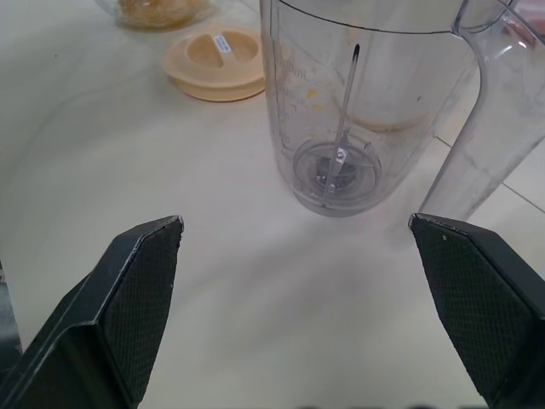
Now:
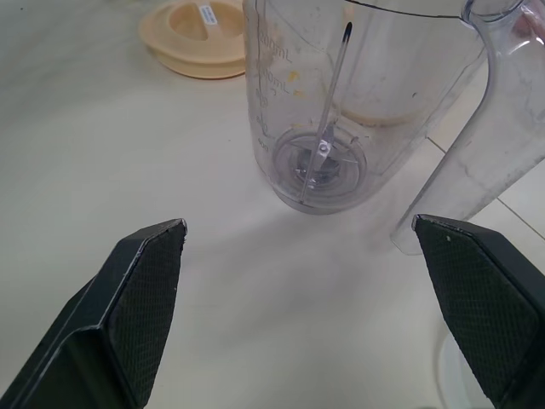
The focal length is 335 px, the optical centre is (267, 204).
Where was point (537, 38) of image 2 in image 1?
[520, 43]
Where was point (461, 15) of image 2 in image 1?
[451, 30]
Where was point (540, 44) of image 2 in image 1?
[523, 47]
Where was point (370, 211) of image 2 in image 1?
[389, 211]
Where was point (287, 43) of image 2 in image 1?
[302, 65]
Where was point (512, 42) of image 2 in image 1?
[497, 47]
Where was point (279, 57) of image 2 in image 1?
[296, 77]
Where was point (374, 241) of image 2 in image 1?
[395, 238]
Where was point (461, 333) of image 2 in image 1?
on the gripper
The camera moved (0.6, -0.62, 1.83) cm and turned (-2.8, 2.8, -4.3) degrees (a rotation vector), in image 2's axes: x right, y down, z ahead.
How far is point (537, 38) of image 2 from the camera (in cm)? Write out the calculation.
Same point in image 1: (520, 43)
Lens distortion: small
With the camera's turn undone = (520, 43) rotated by (2.8, -2.8, 4.3) degrees = (512, 47)
Disparity in x = 512 − 537 = -25 px
Pixels from centre = 512 − 267 = 245 px
Depth = (focal length × move right − pixels from centre × move ahead) / disparity = (335 × 0.6 − 245 × 1.83) / (-25) = (201 − 448.35) / (-25) = -247.35 / (-25) = 9.9 cm
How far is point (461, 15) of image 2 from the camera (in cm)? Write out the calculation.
Same point in image 1: (451, 30)
Lens distortion: small
With the camera's turn undone = (451, 30) rotated by (2.8, -2.8, 4.3) degrees = (448, 27)
Disparity in x = 448 − 461 = -13 px
Pixels from centre = 448 − 267 = 181 px
Depth = (focal length × move right − pixels from centre × move ahead) / disparity = (335 × 0.6 − 181 × 1.83) / (-13) = (201 − 331.23) / (-13) = -130.23 / (-13) = 10.0 cm
